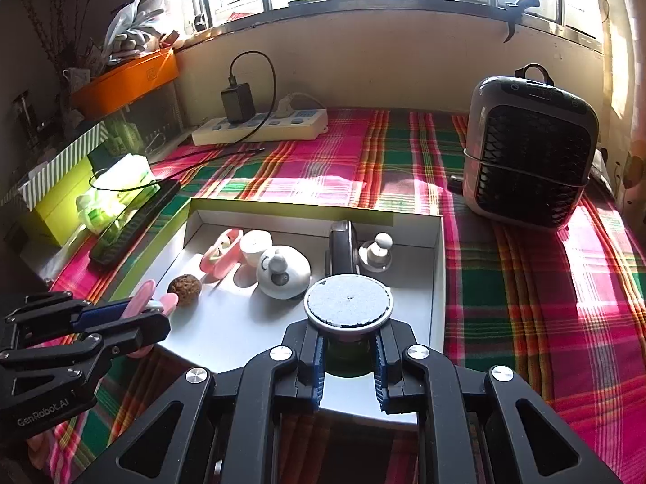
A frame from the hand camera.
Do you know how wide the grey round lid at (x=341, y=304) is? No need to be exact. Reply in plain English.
The grey round lid at (x=341, y=304) has a width of 33 mm.
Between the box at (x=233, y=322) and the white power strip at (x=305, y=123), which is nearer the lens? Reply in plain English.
Of the white power strip at (x=305, y=123) and the box at (x=233, y=322), the camera is closer to the box.
